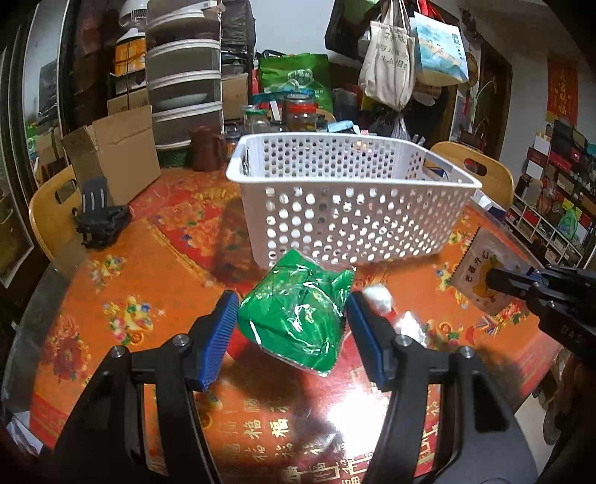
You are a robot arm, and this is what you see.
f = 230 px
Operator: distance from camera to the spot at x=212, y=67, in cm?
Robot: The camera is 49.9 centimetres from the spot at x=212, y=67.
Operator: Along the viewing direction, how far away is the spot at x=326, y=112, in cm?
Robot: Looks like 104.8 centimetres.
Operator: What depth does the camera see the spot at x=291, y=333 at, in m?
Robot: Maybe 0.106 metres.
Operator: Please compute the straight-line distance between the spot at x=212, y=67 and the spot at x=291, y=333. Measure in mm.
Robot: 700 millimetres
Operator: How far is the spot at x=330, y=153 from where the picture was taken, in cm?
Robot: I'd estimate 37.6 centimetres.
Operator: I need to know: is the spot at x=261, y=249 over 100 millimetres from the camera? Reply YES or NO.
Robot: YES
